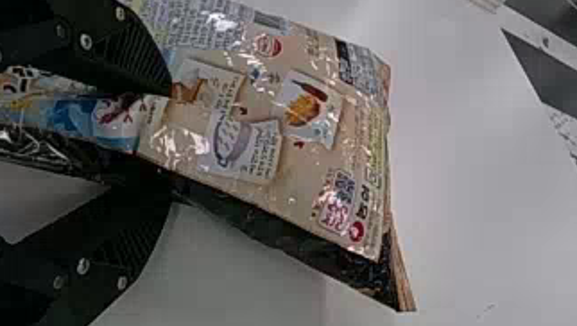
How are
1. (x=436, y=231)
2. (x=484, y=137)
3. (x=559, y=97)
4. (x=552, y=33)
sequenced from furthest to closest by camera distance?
(x=552, y=33) > (x=559, y=97) > (x=484, y=137) > (x=436, y=231)

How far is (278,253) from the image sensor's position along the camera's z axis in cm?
21.1

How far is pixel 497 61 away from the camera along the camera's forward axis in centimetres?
50.5

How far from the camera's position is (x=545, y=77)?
283.9cm

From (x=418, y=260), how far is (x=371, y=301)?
0.052 metres

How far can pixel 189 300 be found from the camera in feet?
0.582

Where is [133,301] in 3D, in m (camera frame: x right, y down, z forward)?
(-0.065, 0.059, 0.167)

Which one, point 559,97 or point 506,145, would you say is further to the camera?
point 559,97

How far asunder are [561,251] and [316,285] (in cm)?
24.7

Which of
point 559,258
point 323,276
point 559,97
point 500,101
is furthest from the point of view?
point 559,97

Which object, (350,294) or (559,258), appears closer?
(350,294)

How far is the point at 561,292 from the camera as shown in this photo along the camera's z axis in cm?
29.6

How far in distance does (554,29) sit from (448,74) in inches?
171.88

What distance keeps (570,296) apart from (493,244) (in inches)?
3.00

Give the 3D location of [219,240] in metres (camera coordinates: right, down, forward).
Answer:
(-0.035, 0.039, 0.199)

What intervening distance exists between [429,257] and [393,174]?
0.064 metres

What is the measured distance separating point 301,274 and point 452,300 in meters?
0.106

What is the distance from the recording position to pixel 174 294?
17.6 cm

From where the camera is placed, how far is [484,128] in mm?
390

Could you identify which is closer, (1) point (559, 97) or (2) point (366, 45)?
(2) point (366, 45)

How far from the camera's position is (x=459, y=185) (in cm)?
31.7

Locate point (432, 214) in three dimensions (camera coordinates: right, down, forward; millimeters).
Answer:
(105, 37, 282)

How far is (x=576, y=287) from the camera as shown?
308 mm
